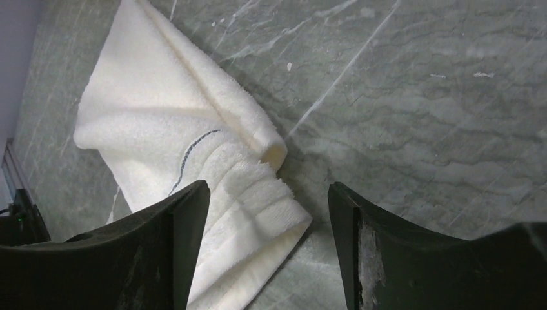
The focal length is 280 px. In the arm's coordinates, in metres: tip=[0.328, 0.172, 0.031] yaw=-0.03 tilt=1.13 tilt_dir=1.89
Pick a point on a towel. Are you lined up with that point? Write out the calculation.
Towel: at (177, 128)
Going straight down, the gripper lands at: (267, 188)
Offset right in the image ~ -0.067 m
Offset up in the image ~ 0.040 m
Image right, in the arm's axes = (cos(yaw), sin(yaw)) = (cos(-0.03), sin(-0.03)) = (1.000, -0.030)
Image up, in the arm's axes = (-sin(yaw), cos(yaw)) = (0.030, 1.000)
Move = offset right * image right + offset up * image up = -0.067 * (1.000, -0.030) + 0.040 * (0.030, 1.000) = (-0.066, 0.042) m
Target = tip + move = (0.328, 0.172) + (-0.066, 0.042) = (0.262, 0.214) m
Distance to move = sqrt((-0.066)**2 + 0.042**2) = 0.078 m
Lined up (within 0.02 m)? 0.078 >= 0.02, so no
